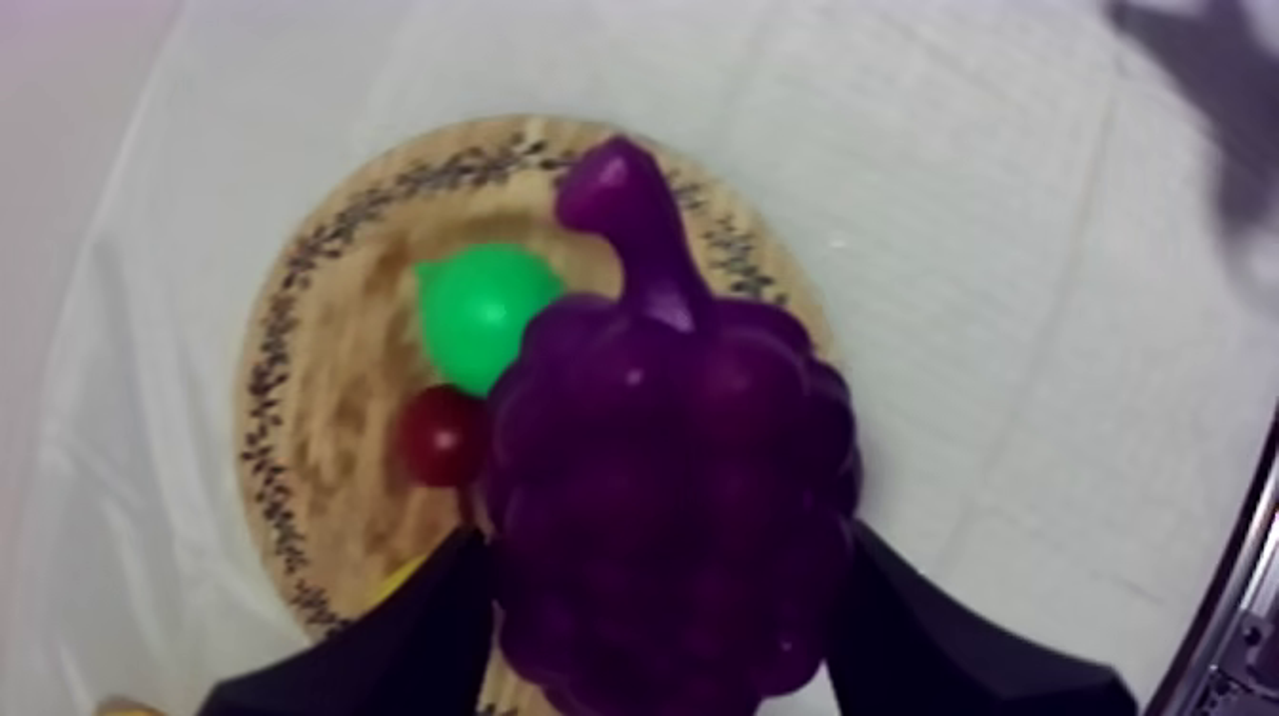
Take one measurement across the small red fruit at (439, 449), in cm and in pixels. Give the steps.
Actual span ≈ 4.5 cm
Edge pixels: (439, 387), (439, 486)
Span in pixels = 486 − 387 = 99 px
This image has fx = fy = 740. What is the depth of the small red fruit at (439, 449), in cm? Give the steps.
Distance from the camera = focal length × actual span ÷ span in pixels = 740 × 4.5 ÷ 99 = 33.6 cm
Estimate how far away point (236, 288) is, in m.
0.392
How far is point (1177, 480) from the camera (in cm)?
29.7
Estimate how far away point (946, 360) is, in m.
0.323
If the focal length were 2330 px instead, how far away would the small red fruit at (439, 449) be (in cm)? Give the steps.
Distance from the camera = focal length × actual span ÷ span in pixels = 2330 × 4.5 ÷ 99 = 105.9 cm
